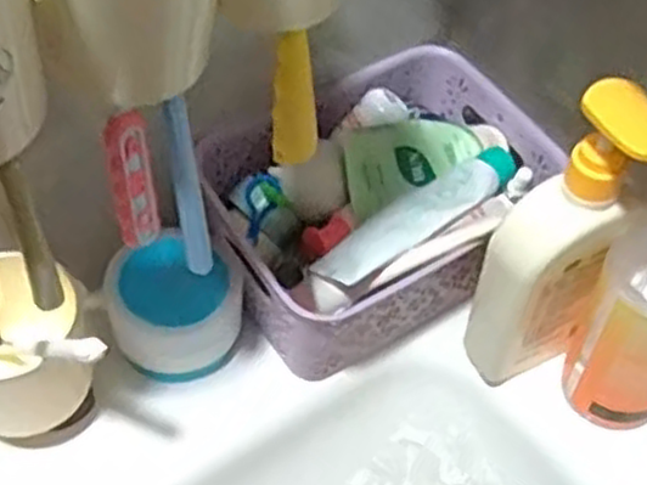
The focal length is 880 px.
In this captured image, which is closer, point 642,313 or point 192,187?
point 192,187

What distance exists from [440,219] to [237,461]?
21.2cm

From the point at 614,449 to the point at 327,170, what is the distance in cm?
27.5

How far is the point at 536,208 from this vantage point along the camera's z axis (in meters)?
0.517

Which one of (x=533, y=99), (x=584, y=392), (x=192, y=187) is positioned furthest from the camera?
(x=533, y=99)

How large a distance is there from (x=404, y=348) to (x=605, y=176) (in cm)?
21.5

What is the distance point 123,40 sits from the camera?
0.316 metres

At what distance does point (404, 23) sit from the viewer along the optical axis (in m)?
0.642

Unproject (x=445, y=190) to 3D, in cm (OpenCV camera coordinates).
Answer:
(8.3, -3.5, 60.0)

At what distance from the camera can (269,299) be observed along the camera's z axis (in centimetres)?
57.0

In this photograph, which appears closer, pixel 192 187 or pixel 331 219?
pixel 192 187

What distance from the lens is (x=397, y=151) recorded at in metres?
0.616

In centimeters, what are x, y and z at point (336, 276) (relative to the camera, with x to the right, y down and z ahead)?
(0.8, 2.2, 55.8)

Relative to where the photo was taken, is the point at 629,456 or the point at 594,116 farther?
the point at 629,456

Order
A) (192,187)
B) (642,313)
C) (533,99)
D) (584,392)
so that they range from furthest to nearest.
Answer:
(533,99)
(584,392)
(642,313)
(192,187)

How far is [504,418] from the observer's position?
637 mm

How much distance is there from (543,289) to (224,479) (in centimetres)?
24.3

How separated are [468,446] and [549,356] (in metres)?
0.091

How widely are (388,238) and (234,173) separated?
0.416 ft

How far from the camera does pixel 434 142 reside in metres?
0.629

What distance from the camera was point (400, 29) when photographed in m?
0.642

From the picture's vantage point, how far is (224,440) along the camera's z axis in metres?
0.590

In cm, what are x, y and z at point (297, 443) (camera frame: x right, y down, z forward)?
(-1.8, 14.2, 61.7)
